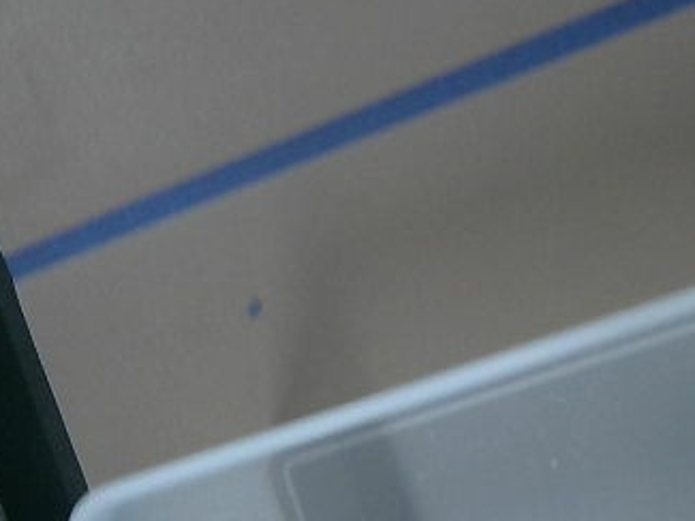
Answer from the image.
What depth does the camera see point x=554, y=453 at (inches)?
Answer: about 12.0 inches
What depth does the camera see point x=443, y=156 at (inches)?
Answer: about 12.4 inches
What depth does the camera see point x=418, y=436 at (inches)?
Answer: about 12.4 inches
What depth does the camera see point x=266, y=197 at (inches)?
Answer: about 13.1 inches
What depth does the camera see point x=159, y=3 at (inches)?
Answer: about 13.5 inches
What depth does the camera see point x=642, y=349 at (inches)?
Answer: about 11.7 inches
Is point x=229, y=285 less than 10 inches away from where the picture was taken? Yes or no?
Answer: no
